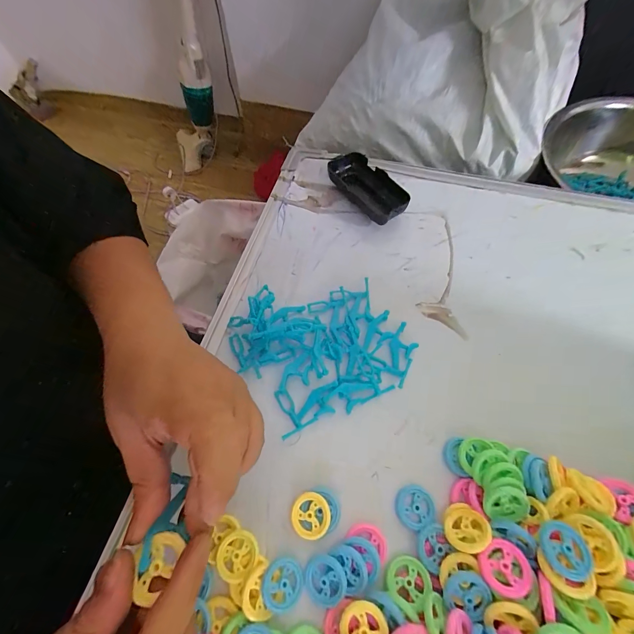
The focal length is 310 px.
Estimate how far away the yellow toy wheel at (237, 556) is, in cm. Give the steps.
Opposite edges: (236, 529), (236, 584)
Real size ≈ 3.9 cm
Apparent size = 584 - 529 = 55 px
Depth = focal length * real size / apparent size = 310 * 3.9 / 55 = 22.0 cm
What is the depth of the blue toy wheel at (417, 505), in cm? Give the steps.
Opposite edges: (414, 484), (414, 532)
Real size ≈ 3.7 cm
Apparent size = 532 - 484 = 48 px
Depth = focal length * real size / apparent size = 310 * 3.7 / 48 = 23.9 cm
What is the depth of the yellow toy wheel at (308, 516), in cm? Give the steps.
Opposite edges: (310, 491), (310, 541)
Real size ≈ 3.7 cm
Apparent size = 541 - 491 = 50 px
Depth = focal length * real size / apparent size = 310 * 3.7 / 50 = 22.9 cm
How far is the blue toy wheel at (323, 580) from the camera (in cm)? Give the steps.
Opposite edges: (326, 553), (326, 607)
Real size ≈ 3.7 cm
Apparent size = 607 - 553 = 54 px
Depth = focal length * real size / apparent size = 310 * 3.7 / 54 = 21.2 cm
